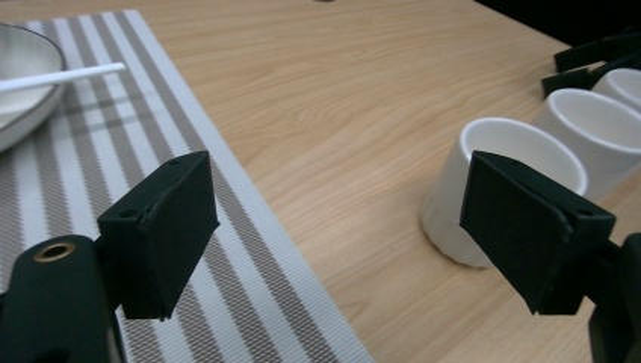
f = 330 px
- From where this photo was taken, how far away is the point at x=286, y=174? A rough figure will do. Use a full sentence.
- The z-distance from the camera to the point at x=286, y=174 is 23 cm.
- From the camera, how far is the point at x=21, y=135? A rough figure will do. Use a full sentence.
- Measured from the camera, the point at x=21, y=135 is 21 cm away.
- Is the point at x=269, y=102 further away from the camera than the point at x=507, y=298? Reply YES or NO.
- YES
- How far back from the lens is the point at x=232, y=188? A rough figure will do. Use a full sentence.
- The estimated depth of the point at x=232, y=188 from the camera is 22 cm.
